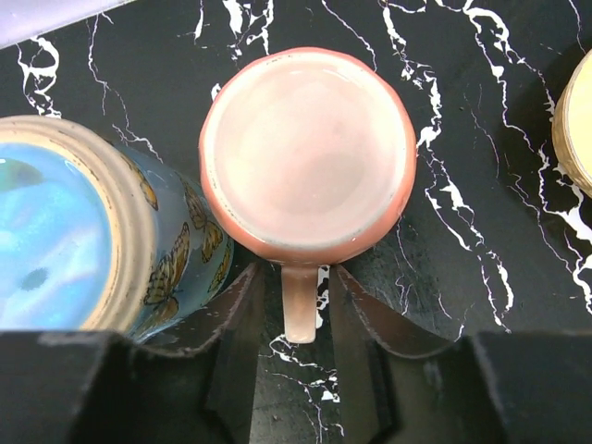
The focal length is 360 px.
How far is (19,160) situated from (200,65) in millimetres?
146

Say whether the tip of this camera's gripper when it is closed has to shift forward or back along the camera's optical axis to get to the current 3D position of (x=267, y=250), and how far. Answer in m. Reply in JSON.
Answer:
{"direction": "back", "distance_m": 0.020}

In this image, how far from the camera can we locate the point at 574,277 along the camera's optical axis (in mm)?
208

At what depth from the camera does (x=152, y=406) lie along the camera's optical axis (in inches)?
1.79

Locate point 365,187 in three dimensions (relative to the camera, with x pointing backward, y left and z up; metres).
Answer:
(-0.126, -0.023, 0.013)

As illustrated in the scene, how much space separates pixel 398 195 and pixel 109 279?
0.096 metres

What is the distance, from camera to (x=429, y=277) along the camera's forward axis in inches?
8.32

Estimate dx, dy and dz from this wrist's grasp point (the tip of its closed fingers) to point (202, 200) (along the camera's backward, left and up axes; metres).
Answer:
(-0.022, 0.044, 0.032)

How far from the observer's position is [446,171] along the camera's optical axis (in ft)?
0.701

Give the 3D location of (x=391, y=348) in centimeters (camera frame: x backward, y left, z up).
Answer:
(-6.8, -1.7, -2.3)

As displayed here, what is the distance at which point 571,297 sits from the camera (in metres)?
0.207

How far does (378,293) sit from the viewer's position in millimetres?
212

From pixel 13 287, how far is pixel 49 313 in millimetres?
13

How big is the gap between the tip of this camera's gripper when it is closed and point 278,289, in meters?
0.070

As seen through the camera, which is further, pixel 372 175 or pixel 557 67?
pixel 557 67

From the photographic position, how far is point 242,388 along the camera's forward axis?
0.091 m

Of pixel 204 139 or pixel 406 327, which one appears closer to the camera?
pixel 406 327

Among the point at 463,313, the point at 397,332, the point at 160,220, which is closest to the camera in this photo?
the point at 397,332

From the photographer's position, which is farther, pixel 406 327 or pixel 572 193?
pixel 572 193

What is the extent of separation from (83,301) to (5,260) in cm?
2.6

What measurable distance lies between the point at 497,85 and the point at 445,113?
35 mm

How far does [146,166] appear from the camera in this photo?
0.128 metres

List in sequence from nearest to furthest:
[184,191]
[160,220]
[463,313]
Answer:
[160,220] → [184,191] → [463,313]

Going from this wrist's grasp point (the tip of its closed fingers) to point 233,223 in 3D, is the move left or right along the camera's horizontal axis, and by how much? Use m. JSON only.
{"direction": "left", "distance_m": 0.022}

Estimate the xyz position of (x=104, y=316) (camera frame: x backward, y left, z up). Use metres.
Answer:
(-0.105, 0.057, -0.026)

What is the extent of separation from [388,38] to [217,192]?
0.525ft

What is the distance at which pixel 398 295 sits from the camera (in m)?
0.212
